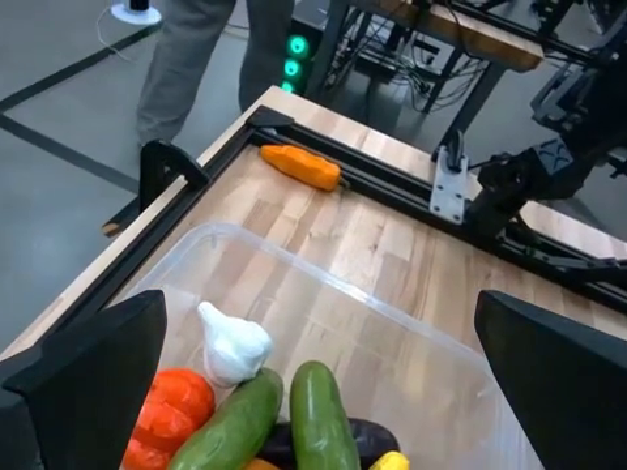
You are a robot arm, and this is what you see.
Estimate the distance between the fingertips and the eggplant. I need it in centimetres. Answer in a sentence.
The distance from the fingertips to the eggplant is 28.4cm.
